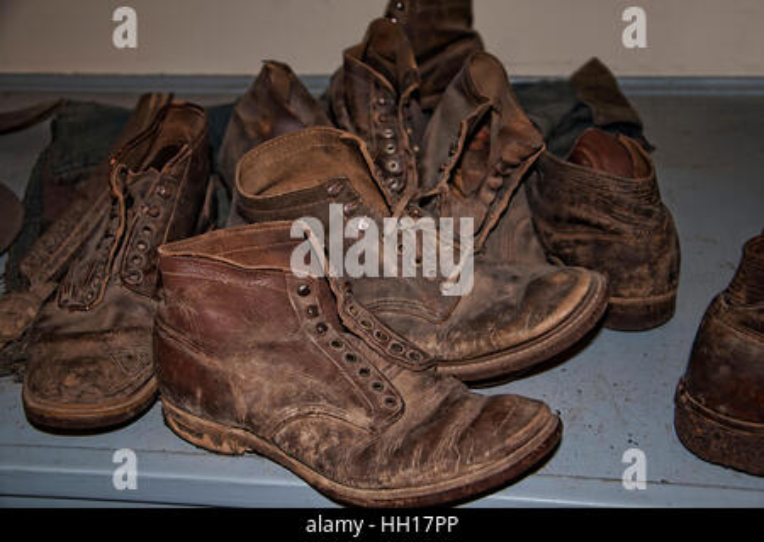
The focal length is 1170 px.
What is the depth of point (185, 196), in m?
0.99
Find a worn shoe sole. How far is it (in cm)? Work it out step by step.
Position in the image: (369, 496)
Edges: (168, 425), (549, 452)
Size in pixels = √((549 - 168)² + (452 - 425)²) = 382 px
Actual size ≈ 25.8 cm
Distance from the camera = focal length · actual size / size in pixels = 1170 · 25.8 / 382 = 79.0 cm
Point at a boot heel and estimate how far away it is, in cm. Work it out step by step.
Position in the image: (202, 432)
Edges: (162, 410), (247, 451)
Size in pixels = √((247 - 162)² + (451 - 410)²) = 94 px
Actual size ≈ 6.9 cm
Distance from the camera = focal length · actual size / size in pixels = 1170 · 6.9 / 94 = 85.9 cm
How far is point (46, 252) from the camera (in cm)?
101.9
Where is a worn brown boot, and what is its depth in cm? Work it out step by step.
Position in the image: (325, 383)
Edges: (165, 298), (511, 478)
Size in pixels = √((511 - 165)² + (478 - 298)²) = 390 px
Actual size ≈ 27.7 cm
Distance from the camera = focal length · actual size / size in pixels = 1170 · 27.7 / 390 = 83.1 cm
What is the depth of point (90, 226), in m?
1.01
